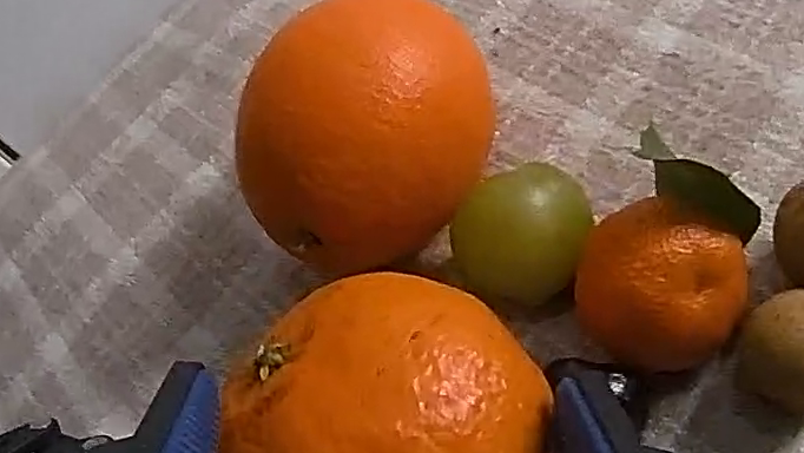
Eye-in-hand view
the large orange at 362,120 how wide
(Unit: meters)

0.059 m

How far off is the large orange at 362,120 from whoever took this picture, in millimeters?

158 mm

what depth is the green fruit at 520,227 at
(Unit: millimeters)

161 mm

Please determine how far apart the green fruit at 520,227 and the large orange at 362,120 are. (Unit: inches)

1.7 in

